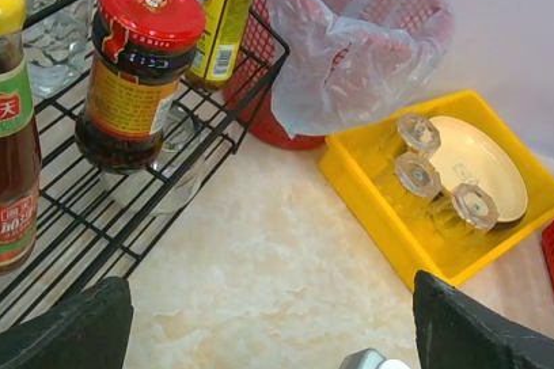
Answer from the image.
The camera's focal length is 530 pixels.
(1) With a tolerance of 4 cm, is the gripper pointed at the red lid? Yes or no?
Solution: no
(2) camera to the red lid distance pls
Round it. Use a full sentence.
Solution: From the viewpoint of this photo, the red lid is 32 cm away.
